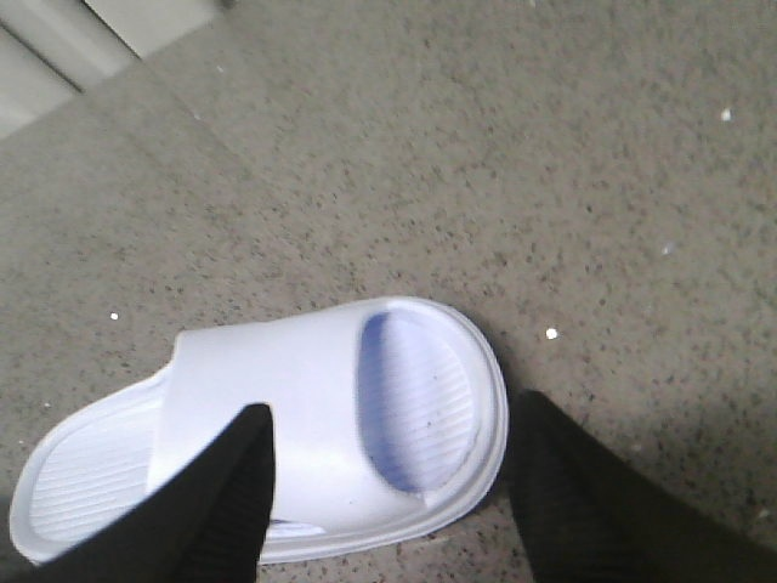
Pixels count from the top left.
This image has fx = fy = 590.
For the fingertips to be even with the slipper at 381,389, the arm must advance 4 in.
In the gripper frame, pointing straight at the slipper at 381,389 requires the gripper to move down.
